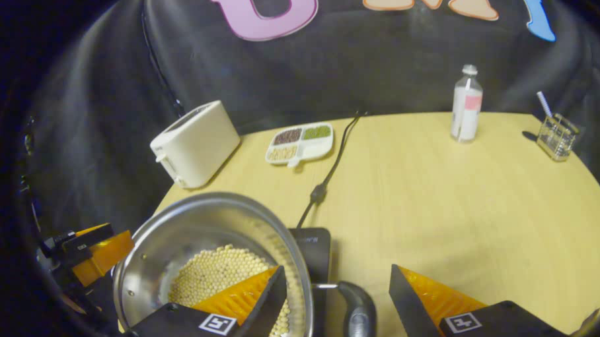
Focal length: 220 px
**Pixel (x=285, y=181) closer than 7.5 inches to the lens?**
nope

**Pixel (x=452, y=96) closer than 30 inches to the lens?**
yep

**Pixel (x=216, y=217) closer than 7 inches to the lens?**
nope

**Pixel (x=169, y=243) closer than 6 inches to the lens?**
nope

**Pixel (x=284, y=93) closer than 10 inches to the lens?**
nope

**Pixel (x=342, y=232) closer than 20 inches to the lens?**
yep

